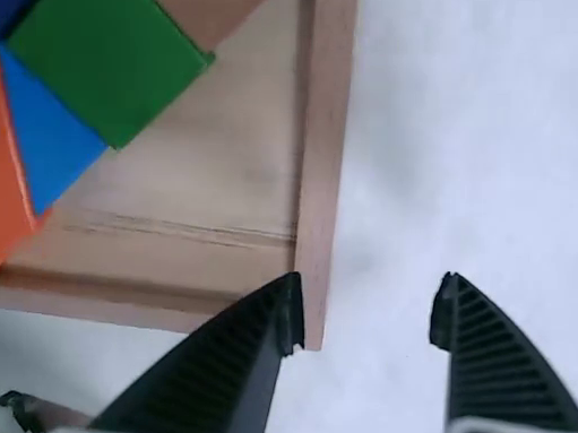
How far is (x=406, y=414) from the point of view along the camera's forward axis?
0.189 metres

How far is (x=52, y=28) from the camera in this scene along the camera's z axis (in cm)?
13.2

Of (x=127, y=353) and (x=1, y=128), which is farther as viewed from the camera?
(x=127, y=353)

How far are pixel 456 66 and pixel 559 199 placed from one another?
0.049m

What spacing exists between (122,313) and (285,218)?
2.61 inches

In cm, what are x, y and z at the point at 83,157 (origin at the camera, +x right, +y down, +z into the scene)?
(-5.9, -1.7, 14.9)

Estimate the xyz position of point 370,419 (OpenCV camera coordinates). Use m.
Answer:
(0.030, 0.076, 0.192)

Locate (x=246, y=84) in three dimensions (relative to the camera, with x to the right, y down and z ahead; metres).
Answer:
(-0.011, -0.035, 0.136)

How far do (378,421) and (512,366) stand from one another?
0.114m

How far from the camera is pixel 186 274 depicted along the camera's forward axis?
0.169 metres

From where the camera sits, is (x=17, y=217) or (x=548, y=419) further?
(x=17, y=217)

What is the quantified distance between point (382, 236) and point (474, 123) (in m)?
0.042

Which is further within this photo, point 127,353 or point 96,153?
point 127,353

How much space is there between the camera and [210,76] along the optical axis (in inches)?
5.35

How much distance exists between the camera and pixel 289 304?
0.385 ft

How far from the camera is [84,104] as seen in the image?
5.56 inches

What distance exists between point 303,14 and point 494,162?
6.4cm

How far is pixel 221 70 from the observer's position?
0.135 meters

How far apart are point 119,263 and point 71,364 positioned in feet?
0.174

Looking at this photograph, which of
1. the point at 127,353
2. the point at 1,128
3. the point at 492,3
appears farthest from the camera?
the point at 127,353

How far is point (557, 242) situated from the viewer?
14.7 centimetres

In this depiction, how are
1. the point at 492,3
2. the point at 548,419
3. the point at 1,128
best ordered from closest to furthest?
the point at 548,419
the point at 492,3
the point at 1,128

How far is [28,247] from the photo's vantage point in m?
0.171
